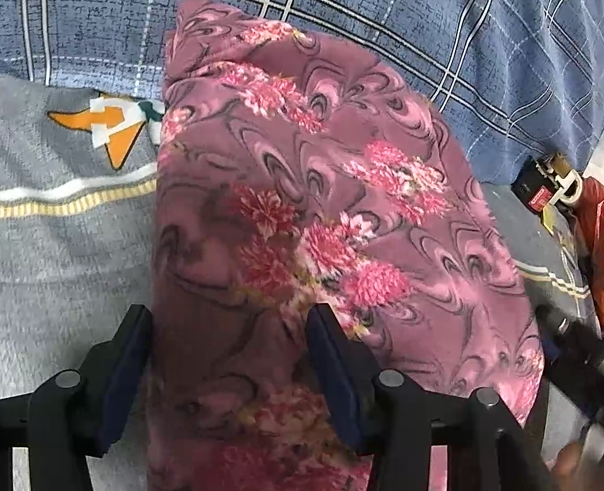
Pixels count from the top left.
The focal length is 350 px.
Depth estimate for the spot at pixel (184,405), please. Report lengths in cm.
=> 10cm
please estimate depth for the spot at pixel (61,350)
Report lengths in cm.
=> 10cm
Looking at this photo, what's the depth of the spot at pixel (481,31), in cm?
=> 23cm
Which is farther away in this picture, the spot at pixel (223,268) or the spot at pixel (342,12)?
=> the spot at pixel (342,12)
Tell me how far into the scene the spot at pixel (180,166) sits, measured from the camera. Report lengths in cm.
=> 13cm
depth of the spot at pixel (136,294)
Report lengths in cm.
=> 12cm
